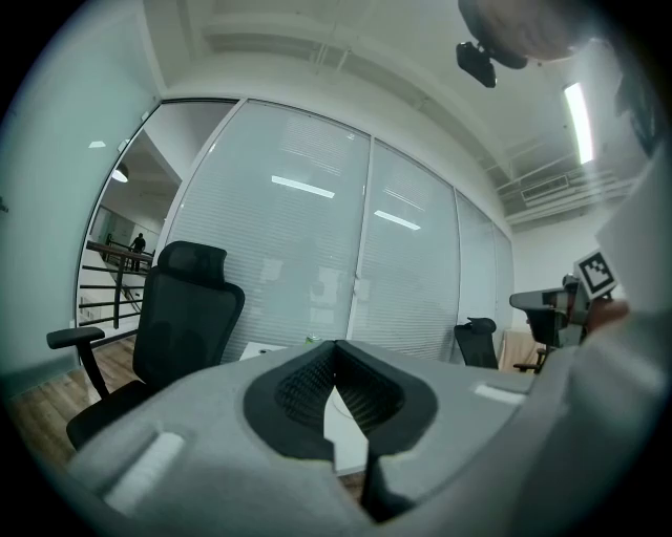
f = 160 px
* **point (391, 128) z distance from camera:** 123 centimetres
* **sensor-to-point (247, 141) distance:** 79 centimetres
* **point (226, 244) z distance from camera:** 72 centimetres
